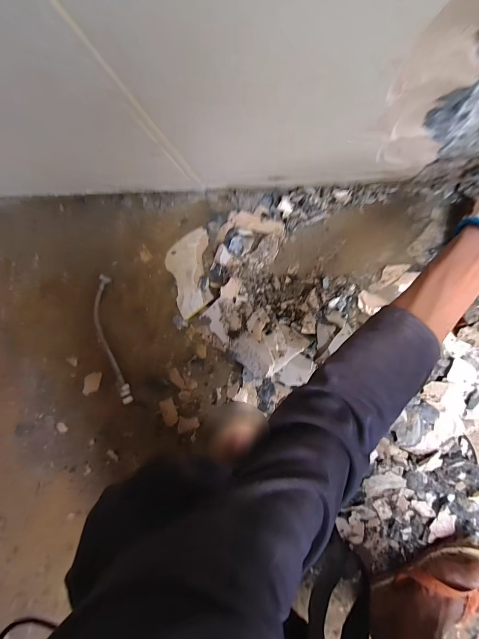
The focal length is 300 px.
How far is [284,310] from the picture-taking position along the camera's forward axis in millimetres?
474

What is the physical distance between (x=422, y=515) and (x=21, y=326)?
2.594 feet

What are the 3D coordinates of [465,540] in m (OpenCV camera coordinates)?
(0.360, 0.351, 0.470)

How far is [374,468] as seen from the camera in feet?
1.598

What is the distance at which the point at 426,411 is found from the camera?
1.481ft

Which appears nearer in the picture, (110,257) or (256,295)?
(256,295)

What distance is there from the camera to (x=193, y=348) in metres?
0.533

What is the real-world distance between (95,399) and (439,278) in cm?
57.7

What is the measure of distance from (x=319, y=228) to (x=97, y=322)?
43.5cm

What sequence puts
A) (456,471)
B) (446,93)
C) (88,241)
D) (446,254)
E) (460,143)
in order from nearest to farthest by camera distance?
(446,93)
(446,254)
(460,143)
(456,471)
(88,241)

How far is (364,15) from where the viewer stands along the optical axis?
0.585ft

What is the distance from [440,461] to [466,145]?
442 mm

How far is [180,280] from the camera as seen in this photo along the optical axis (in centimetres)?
53.1

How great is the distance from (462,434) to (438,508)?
0.132m

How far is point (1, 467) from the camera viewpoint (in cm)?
60.1

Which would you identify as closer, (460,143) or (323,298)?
(460,143)

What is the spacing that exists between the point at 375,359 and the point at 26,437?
65.5 cm

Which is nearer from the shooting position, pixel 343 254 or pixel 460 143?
pixel 460 143

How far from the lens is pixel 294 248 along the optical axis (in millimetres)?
494

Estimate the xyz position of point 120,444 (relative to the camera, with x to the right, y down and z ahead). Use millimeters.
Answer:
(-227, 237, 561)

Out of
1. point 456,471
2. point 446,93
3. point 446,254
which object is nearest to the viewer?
point 446,93

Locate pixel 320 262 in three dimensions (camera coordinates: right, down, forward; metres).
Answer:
(0.133, -0.094, 0.484)

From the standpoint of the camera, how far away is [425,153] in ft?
1.109
